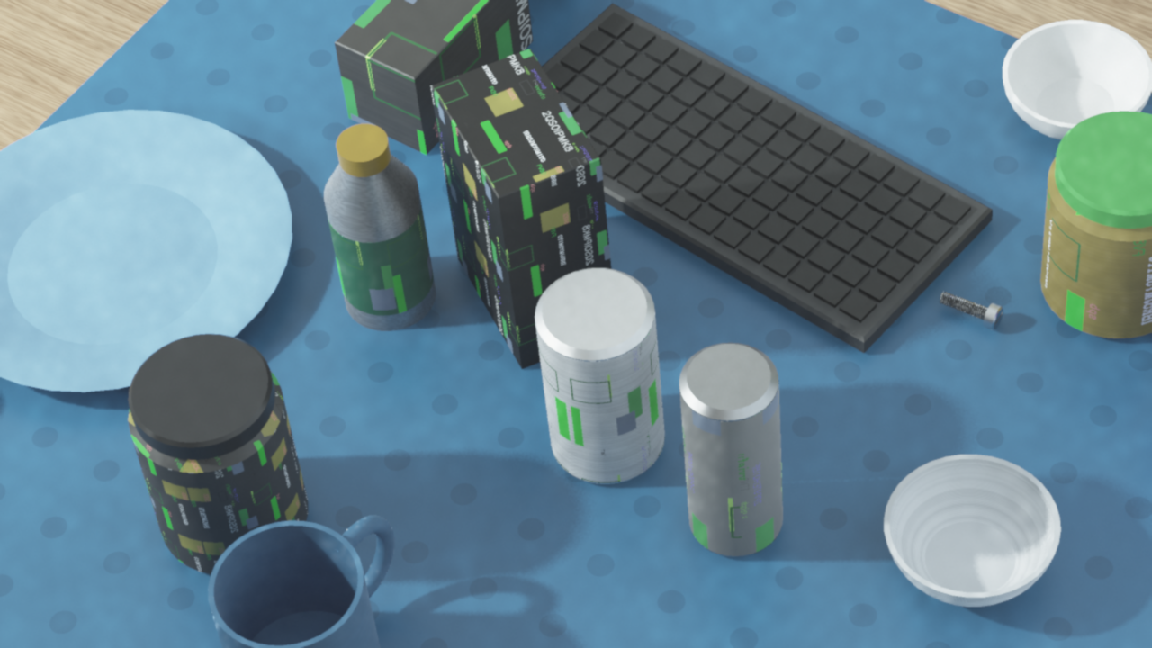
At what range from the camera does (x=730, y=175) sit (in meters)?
1.845

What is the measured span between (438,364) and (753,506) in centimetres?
24.1

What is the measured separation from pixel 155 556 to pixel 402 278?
0.220 meters

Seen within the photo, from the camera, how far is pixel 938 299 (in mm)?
1793

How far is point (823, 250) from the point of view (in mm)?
1801

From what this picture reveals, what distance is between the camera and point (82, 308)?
183.1cm

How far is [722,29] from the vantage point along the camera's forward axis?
194.9 cm

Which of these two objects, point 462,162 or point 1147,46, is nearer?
point 462,162

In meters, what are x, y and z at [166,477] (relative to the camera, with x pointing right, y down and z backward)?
(-0.223, 0.084, -1.631)

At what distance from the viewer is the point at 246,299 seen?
1811 mm

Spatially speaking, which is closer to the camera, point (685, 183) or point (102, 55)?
point (685, 183)

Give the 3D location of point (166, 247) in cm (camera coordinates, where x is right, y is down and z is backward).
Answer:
(-25.4, -4.7, -185.7)

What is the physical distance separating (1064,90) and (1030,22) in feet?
3.167

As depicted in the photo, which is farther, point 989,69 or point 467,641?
point 989,69

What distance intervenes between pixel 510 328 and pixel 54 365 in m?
0.276

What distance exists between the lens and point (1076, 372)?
175.0cm

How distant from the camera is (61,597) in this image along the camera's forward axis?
5.578ft
